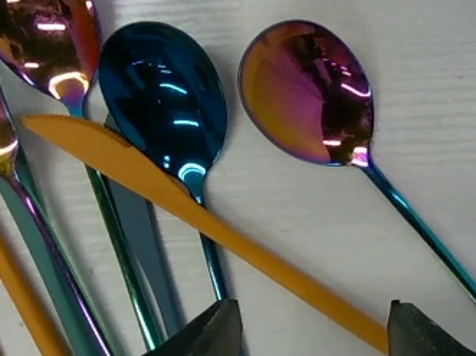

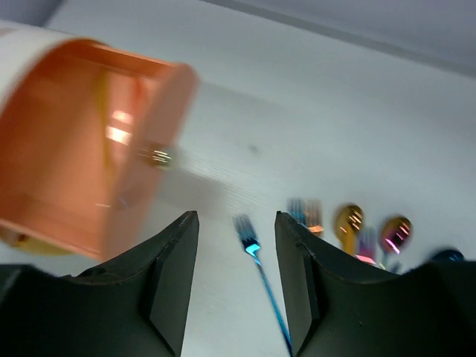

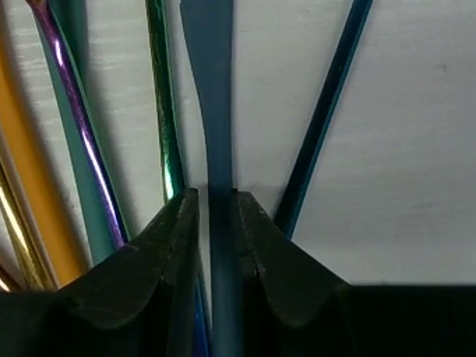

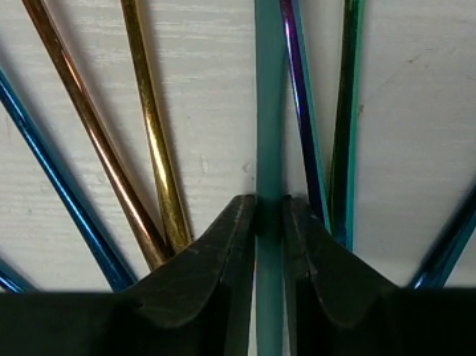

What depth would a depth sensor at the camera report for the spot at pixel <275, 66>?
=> 13.5 centimetres.
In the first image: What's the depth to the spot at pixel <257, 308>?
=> 21.1 centimetres.
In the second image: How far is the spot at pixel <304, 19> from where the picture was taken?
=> 53.6 centimetres.
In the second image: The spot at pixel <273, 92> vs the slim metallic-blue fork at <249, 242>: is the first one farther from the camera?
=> Yes.
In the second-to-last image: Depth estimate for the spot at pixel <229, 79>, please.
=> 14.4 centimetres.
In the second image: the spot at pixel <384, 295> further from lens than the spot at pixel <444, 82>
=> No.
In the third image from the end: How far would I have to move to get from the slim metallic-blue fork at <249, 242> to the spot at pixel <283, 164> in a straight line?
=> 12.9 centimetres.
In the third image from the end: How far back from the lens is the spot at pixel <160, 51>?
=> 52.5 centimetres.
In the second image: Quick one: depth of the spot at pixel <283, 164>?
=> 44.8 centimetres.
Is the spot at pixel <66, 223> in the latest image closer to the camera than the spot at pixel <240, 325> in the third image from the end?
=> Yes.
